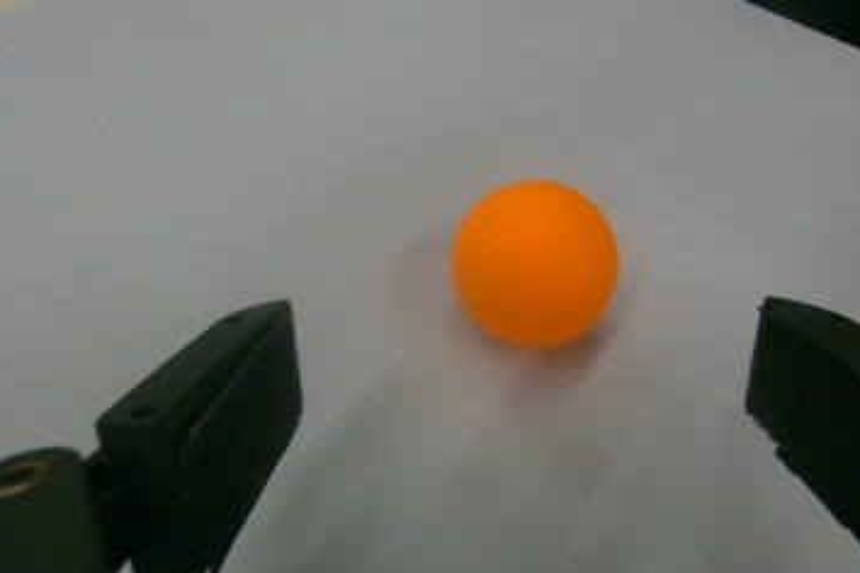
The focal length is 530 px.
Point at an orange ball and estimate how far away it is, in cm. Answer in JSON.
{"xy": [533, 261], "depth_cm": 11.1}
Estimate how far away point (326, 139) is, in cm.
17.7
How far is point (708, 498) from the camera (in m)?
0.12
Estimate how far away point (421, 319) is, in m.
0.14
